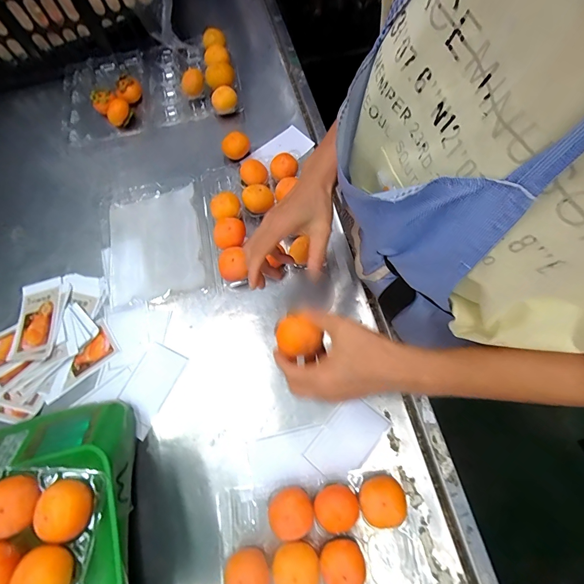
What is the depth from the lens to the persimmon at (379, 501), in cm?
39.1
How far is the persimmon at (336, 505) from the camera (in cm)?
38.8
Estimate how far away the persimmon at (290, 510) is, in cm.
39.5
